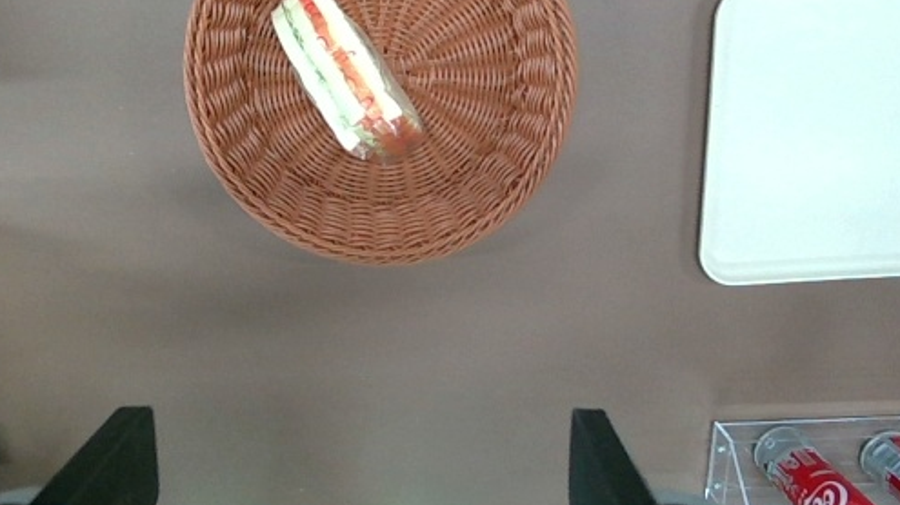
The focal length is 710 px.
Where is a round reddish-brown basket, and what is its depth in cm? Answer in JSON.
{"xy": [471, 186], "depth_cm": 58.0}
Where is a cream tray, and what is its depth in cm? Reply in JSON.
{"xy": [853, 129], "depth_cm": 60.3}
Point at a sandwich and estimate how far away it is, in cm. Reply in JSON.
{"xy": [346, 69], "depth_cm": 47.8}
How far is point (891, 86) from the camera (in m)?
0.59
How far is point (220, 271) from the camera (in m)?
0.62
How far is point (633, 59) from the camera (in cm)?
58.2
